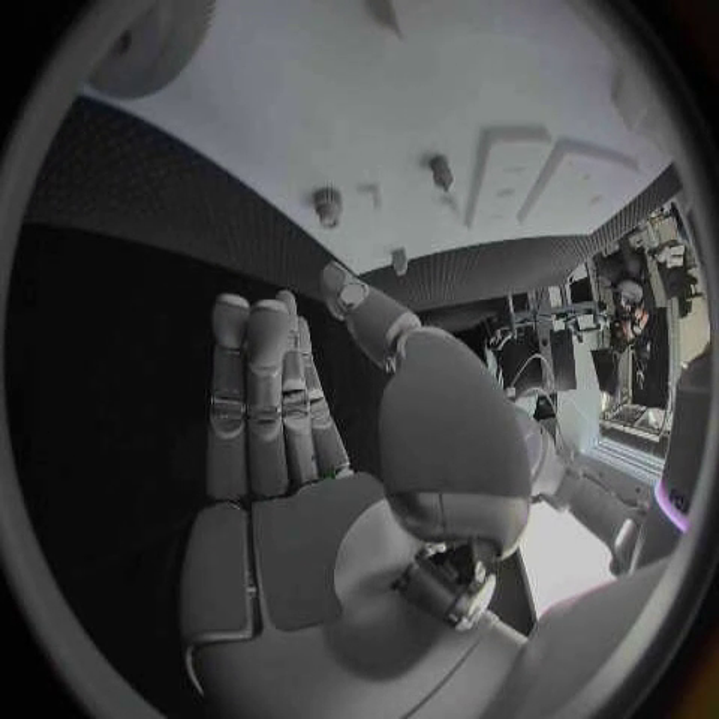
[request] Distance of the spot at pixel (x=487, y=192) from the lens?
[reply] 5.0 in
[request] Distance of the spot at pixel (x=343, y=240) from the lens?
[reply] 8.5 in
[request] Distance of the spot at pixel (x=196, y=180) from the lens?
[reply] 3.6 in
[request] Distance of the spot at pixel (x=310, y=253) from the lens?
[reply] 9.4 in
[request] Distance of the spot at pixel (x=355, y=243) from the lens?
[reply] 8.9 in
